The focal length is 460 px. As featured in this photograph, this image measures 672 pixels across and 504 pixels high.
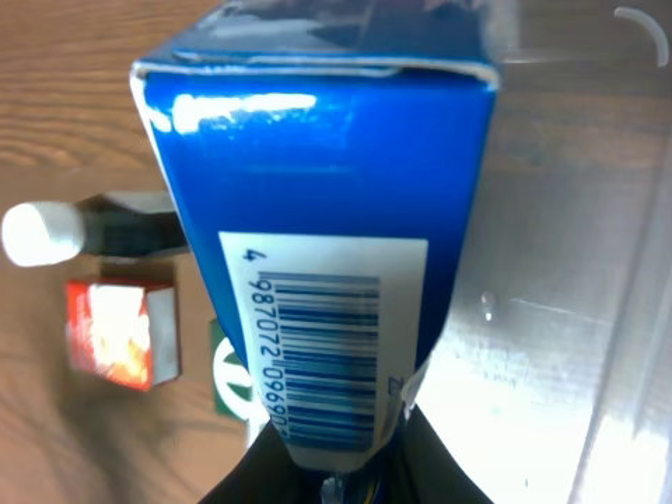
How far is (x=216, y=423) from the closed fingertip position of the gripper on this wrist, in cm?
26.1

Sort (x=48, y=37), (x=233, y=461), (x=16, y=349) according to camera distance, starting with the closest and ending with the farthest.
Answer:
1. (x=233, y=461)
2. (x=48, y=37)
3. (x=16, y=349)

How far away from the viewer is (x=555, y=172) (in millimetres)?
203

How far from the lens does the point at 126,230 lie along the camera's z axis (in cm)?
24.2

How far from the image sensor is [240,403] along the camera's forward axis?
278 millimetres

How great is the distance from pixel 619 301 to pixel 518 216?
5.7 centimetres

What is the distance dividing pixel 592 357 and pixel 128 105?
0.33 metres

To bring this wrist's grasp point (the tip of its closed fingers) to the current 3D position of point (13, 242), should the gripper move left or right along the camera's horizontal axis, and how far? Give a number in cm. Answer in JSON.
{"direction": "left", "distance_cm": 15.6}

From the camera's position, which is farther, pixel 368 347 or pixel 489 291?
pixel 489 291

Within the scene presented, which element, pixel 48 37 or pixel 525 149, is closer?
pixel 525 149

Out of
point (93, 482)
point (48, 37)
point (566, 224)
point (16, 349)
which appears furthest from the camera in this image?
point (16, 349)

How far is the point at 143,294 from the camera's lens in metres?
0.30

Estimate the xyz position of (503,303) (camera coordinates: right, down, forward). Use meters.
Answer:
(0.082, 0.025, 0.221)

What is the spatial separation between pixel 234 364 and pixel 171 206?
0.333 ft

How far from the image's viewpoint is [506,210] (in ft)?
0.71

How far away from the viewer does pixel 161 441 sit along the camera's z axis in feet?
1.16

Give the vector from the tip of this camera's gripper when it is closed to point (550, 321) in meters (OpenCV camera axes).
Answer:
(0.100, -0.002, 0.117)

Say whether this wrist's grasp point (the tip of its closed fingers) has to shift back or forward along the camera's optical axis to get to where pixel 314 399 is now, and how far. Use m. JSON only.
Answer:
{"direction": "back", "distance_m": 0.032}

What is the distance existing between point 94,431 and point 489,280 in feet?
1.18

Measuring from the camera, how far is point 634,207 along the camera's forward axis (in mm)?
191

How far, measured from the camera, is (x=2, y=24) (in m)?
0.39

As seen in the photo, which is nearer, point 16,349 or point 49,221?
point 49,221

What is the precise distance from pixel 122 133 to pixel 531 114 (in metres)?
0.28

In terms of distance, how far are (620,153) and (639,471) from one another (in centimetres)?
14.4

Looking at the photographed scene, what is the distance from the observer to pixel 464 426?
9.36 inches

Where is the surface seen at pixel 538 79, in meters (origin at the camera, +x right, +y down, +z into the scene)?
(0.092, -0.078, 0.202)

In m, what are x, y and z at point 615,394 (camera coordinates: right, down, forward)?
(0.127, 0.065, 0.202)
